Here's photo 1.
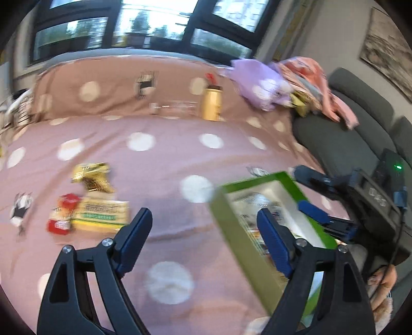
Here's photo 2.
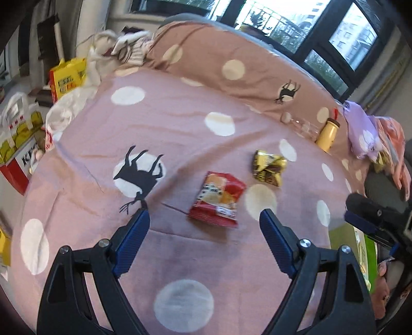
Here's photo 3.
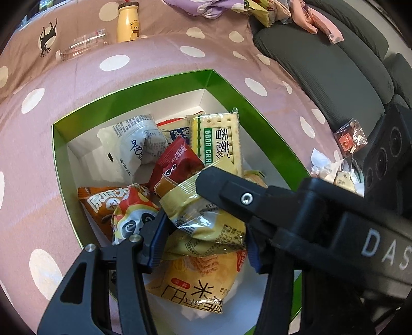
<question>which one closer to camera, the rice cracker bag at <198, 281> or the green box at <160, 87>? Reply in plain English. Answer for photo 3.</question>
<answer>the rice cracker bag</answer>
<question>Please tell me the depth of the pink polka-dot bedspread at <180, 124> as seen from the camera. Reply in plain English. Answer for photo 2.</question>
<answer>About 265mm.</answer>
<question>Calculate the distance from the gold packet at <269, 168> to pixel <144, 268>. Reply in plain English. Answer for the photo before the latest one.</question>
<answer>About 231mm.</answer>
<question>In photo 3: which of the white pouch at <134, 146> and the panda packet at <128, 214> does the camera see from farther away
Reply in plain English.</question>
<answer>My answer is the white pouch.</answer>
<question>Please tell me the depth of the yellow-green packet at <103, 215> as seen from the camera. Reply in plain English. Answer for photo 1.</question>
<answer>201mm or so.</answer>
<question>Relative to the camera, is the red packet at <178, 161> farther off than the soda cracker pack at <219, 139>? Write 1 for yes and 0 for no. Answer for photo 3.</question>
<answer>0</answer>
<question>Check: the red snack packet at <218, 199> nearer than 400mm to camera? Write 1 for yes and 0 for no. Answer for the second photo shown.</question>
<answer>1</answer>
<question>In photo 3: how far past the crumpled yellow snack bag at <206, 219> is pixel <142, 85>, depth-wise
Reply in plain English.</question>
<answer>It's 45mm deeper.</answer>
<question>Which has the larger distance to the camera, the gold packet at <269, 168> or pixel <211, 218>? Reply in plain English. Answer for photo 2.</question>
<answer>It's the gold packet at <269, 168>.</answer>
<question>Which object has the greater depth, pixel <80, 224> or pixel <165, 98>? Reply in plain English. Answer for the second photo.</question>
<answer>That would be pixel <165, 98>.</answer>
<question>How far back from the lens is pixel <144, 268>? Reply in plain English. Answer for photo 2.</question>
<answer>It's roughly 131mm from the lens.</answer>
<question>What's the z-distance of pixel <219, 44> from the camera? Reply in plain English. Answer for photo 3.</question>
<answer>The camera is 415mm from pixel <219, 44>.</answer>
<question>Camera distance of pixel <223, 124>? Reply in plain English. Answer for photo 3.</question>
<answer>169mm.</answer>
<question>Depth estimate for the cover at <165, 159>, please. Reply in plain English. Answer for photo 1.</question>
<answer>348mm, roughly.</answer>
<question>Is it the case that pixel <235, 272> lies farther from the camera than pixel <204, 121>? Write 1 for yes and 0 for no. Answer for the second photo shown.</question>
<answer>0</answer>
